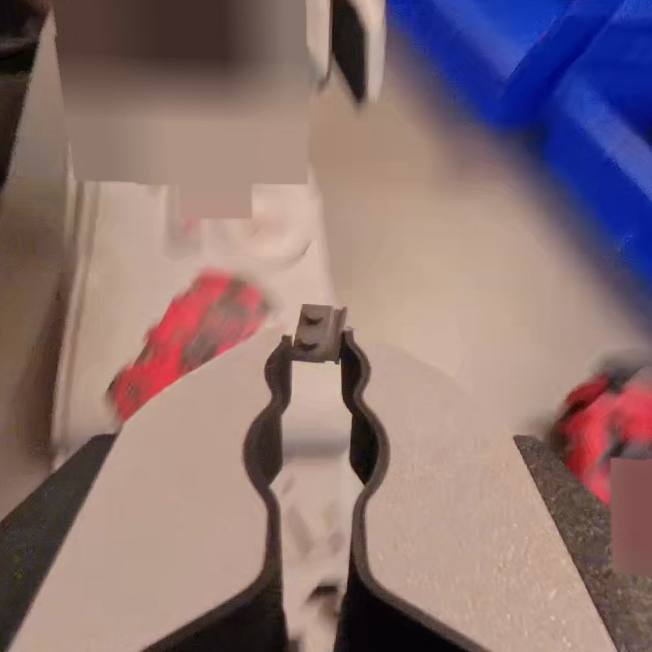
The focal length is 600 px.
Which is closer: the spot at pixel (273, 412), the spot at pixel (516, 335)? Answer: spot at pixel (273, 412)
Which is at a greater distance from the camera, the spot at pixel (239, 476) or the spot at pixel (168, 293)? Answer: spot at pixel (168, 293)
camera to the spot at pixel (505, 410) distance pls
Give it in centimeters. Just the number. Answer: 32.0
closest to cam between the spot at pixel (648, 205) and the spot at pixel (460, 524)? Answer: spot at pixel (460, 524)
